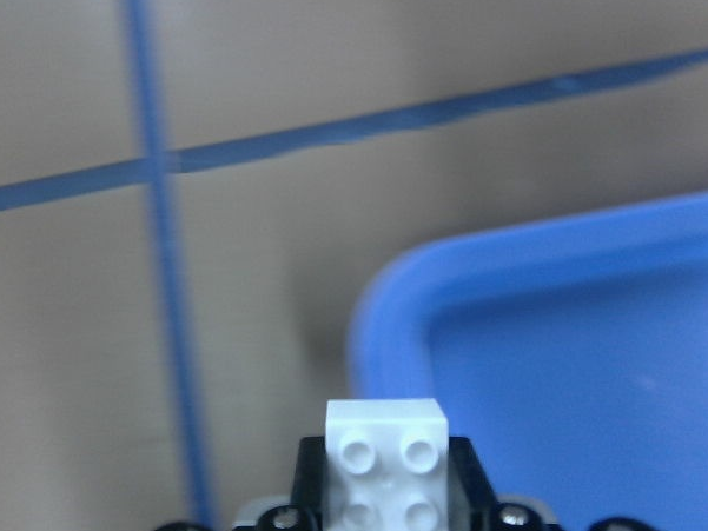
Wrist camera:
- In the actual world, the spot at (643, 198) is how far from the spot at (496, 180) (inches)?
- 2.5in
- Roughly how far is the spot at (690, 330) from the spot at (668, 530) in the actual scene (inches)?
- 3.3in
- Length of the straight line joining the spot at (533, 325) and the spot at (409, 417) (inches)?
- 4.2in
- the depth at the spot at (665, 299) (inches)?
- 9.0in
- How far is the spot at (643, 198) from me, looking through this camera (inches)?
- 9.2in
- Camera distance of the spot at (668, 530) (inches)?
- 8.9in
